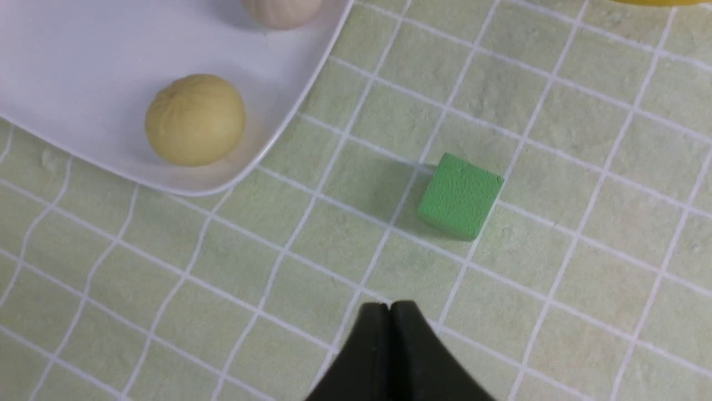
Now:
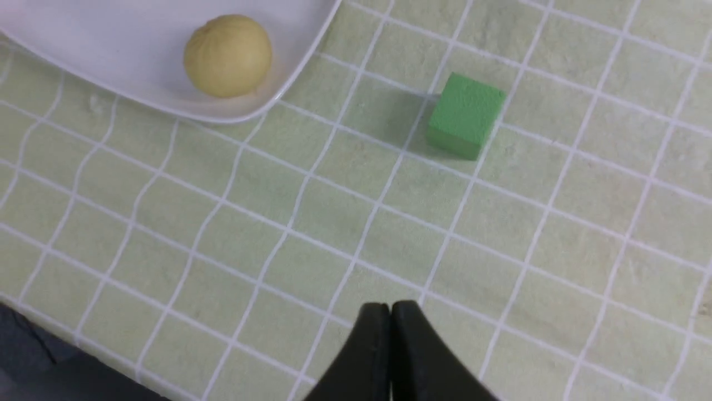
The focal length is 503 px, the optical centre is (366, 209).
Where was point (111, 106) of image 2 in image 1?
[66, 163]
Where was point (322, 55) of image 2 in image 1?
[303, 117]
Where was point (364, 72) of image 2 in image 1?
[348, 137]
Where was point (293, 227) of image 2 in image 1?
[265, 309]
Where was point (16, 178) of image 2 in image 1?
out of view
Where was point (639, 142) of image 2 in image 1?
[650, 230]
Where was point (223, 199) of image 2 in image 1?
[187, 274]
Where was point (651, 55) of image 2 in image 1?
[665, 133]
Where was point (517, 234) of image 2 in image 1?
[513, 329]
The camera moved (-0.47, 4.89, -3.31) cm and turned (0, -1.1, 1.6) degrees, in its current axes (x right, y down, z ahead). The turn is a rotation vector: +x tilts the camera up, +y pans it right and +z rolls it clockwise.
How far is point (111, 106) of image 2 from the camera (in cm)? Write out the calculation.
Match in image 1: (66, 163)
Lens distortion: small
With the camera's turn undone = (66, 163) rotated by (0, 1.1, -1.6) degrees = (78, 172)
Parallax in y = 172 - 106 = 66 px
Pixels from centre = 172 - 209 = -37 px
Depth = (focal length * move down - pixels from centre * move ahead) / parallax = (503 * 4.89 - (-37) * (-3.31)) / 66 = (2459.67 - 122.47) / 66 = 2337.2 / 66 = 35.4 cm
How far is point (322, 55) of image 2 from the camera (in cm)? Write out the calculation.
Match in image 1: (303, 117)
Lens distortion: small
With the camera's turn undone = (303, 117) rotated by (0, 1.1, -1.6) degrees = (310, 119)
Parallax in y = 119 - 55 = 64 px
Pixels from centre = 119 - 209 = -90 px
Depth = (focal length * move down - pixels from centre * move ahead) / parallax = (503 * 4.89 - (-90) * (-3.31)) / 64 = (2459.67 - 297.9) / 64 = 2161.77 / 64 = 33.8 cm
